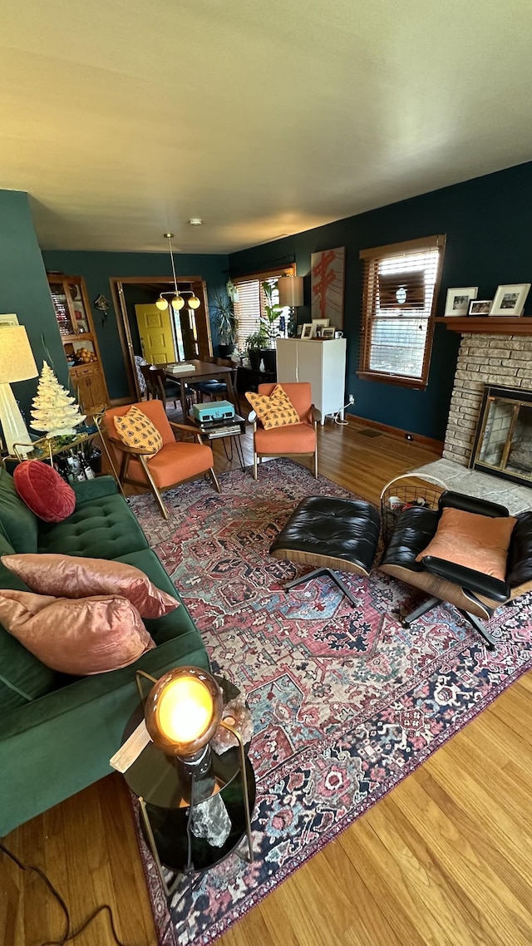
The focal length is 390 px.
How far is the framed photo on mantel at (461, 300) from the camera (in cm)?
367.6
